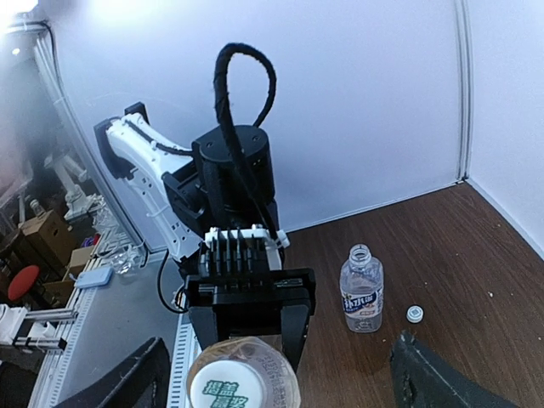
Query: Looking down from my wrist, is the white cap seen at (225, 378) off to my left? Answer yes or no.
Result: Yes.
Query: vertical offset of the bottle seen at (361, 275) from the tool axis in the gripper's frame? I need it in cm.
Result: Down: 16.7 cm.
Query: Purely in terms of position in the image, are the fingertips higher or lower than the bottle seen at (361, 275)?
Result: Lower.
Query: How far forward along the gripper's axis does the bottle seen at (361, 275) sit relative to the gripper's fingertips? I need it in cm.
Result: 25.6 cm.
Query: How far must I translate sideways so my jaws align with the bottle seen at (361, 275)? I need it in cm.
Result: Right: 12.0 cm.
